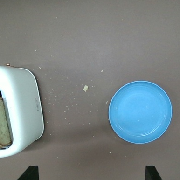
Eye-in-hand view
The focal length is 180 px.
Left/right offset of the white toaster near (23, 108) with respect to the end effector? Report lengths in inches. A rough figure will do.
left: 7 in
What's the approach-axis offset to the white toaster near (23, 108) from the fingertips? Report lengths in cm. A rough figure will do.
28 cm
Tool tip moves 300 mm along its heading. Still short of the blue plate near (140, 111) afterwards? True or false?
true
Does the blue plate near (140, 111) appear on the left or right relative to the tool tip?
right
